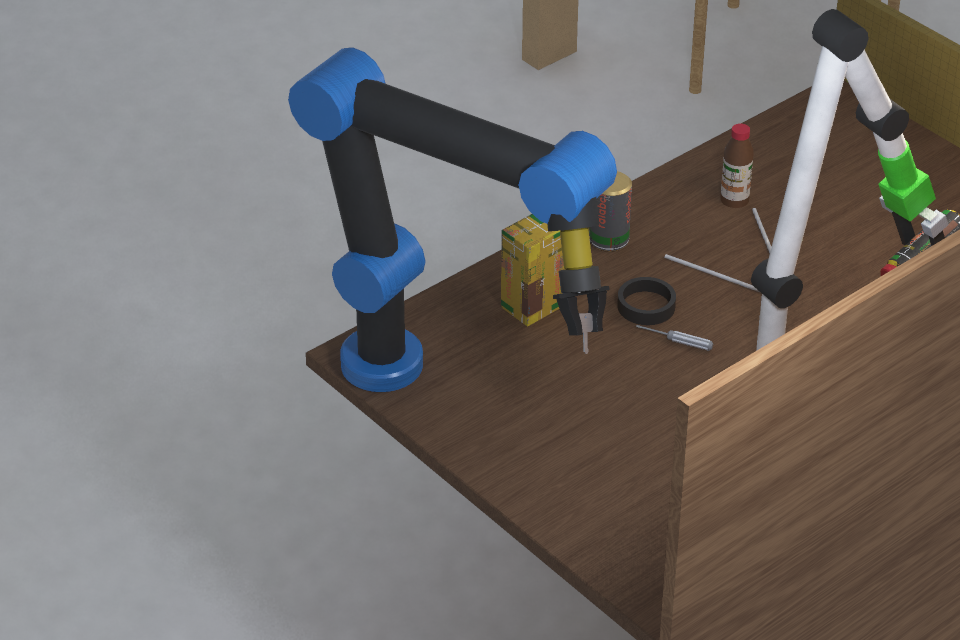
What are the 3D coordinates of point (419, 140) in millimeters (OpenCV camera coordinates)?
(-85, -252, 3308)

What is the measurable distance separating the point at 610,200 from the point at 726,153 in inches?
9.47

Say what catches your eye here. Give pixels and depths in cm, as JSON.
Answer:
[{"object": "screwdriver", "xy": [684, 339], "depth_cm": 367.1}, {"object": "bottle", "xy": [737, 168], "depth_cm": 389.8}]

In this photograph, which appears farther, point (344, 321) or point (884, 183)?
point (344, 321)

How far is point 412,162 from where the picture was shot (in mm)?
5188

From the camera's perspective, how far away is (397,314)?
3.54m

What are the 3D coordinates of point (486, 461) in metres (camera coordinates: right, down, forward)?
(0.010, 0.208, 3.477)

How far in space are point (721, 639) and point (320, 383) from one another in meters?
1.55

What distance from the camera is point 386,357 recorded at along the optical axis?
3581 millimetres

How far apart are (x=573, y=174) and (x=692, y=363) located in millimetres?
522

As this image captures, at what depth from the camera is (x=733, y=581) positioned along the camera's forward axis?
3189 mm

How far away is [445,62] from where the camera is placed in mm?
5491

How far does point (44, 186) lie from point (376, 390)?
176.7 centimetres

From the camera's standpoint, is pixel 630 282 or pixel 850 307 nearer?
pixel 850 307

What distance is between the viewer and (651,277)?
3770mm

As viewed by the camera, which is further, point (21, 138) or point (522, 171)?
point (21, 138)

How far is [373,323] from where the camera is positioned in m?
3.54

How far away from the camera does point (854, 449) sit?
3229mm
